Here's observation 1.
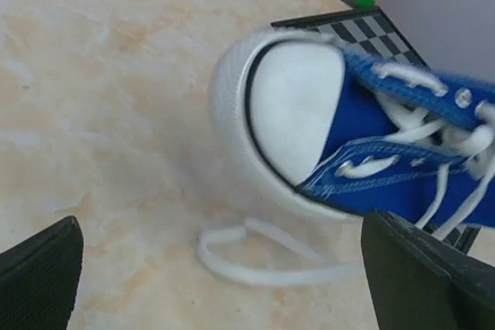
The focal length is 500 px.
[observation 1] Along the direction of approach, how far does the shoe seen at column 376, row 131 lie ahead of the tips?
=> 9.0 centimeters
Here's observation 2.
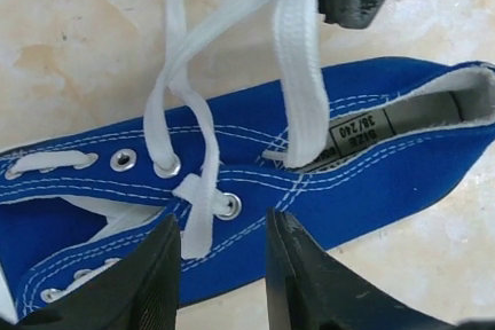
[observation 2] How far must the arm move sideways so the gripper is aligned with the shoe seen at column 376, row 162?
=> 5.2 centimeters to the right
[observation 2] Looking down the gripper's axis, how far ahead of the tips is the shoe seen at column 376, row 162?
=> 3.1 centimeters
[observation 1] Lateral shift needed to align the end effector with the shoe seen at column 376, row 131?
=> 7.4 centimeters to the right
